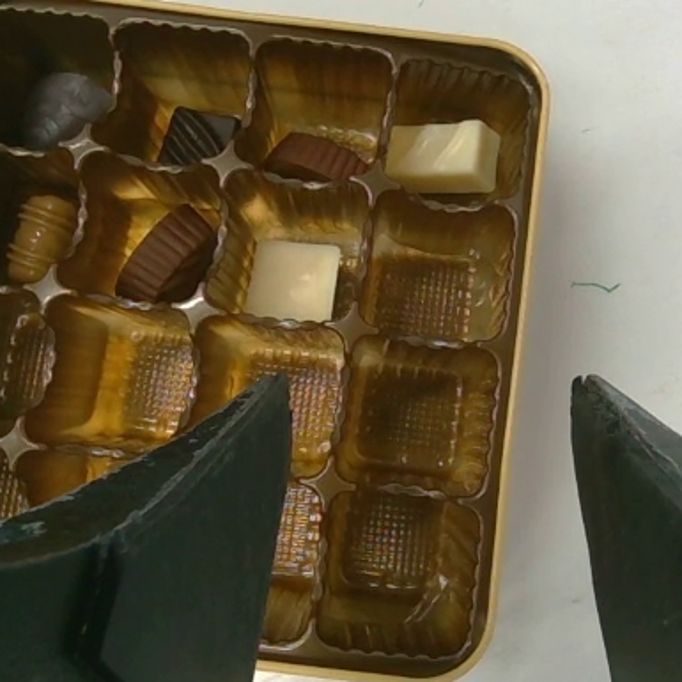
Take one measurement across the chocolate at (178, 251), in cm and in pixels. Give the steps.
Physical size ≈ 3.1 cm
Opposite edges: (141, 299), (203, 220)
Size in the image = √((203 − 141)² + (299 − 220)²) = 100 px
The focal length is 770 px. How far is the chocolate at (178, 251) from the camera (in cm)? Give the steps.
Distance from the camera = focal length × physical size ÷ size in the image = 770 × 3.1 ÷ 100 = 23.9 cm
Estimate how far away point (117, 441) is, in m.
0.241
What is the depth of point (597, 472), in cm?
12.4
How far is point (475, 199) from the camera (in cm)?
25.1
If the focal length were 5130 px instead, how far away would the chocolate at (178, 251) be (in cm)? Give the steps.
Distance from the camera = focal length × physical size ÷ size in the image = 5130 × 3.1 ÷ 100 = 159.0 cm
